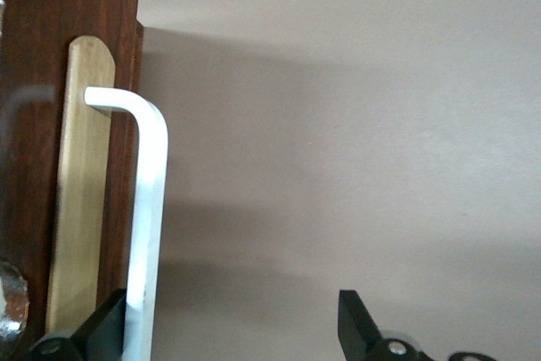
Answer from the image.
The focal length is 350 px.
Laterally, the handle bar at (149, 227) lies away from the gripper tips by 32 millimetres left.
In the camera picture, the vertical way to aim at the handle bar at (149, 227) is up.
